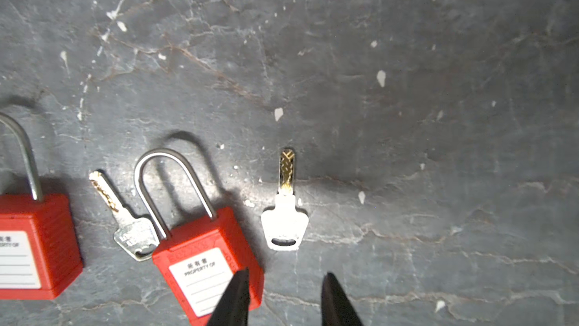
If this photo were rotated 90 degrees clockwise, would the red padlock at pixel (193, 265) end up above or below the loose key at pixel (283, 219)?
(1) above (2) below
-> 1
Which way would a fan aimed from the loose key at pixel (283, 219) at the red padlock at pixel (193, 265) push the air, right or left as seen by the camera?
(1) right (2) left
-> 2
